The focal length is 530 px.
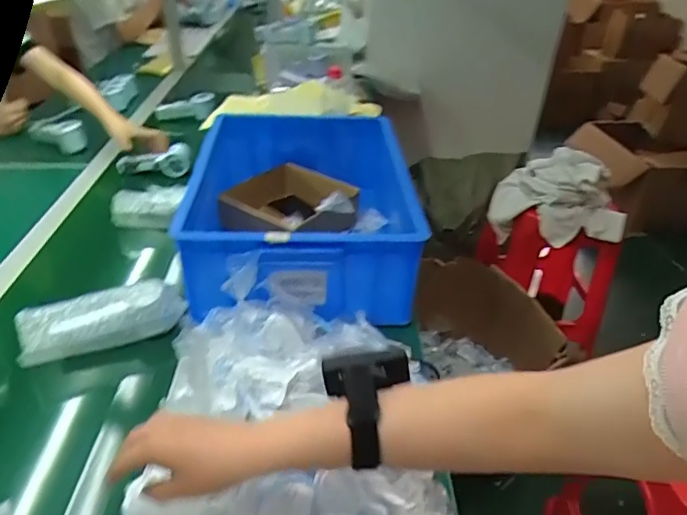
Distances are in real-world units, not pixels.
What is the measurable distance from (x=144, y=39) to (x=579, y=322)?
187.4cm

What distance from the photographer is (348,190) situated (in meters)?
1.01

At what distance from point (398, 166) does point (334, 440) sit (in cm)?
57.8

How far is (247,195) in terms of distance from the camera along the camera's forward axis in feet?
3.60

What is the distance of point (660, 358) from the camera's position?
10.05 inches

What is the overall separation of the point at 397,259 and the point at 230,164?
524mm

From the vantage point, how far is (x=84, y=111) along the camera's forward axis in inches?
49.99

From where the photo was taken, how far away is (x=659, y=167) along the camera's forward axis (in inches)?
92.16

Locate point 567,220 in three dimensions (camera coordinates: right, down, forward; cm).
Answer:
(60.8, -10.0, 145.5)

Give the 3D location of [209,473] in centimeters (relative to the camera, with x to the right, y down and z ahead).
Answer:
(-9.9, 16.0, 39.6)

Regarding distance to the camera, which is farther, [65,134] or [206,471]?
[65,134]

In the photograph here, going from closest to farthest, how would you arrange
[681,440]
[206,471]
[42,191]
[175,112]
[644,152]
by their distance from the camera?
[681,440] → [206,471] → [42,191] → [175,112] → [644,152]

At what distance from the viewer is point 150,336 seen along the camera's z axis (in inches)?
29.86

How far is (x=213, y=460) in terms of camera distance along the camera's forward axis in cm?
39.8

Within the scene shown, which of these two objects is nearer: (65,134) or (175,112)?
(65,134)

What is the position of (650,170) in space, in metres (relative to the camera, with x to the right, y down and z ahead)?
(1.326, -0.377, 2.313)

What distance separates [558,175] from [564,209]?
0.10 metres

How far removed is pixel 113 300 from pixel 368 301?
36.0cm

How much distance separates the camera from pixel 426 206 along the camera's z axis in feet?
6.63

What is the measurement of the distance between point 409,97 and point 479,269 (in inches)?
28.15

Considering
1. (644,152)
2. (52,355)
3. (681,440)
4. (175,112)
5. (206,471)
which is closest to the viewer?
(681,440)

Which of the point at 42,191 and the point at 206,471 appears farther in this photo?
the point at 42,191

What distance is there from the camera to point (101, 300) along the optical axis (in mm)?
719
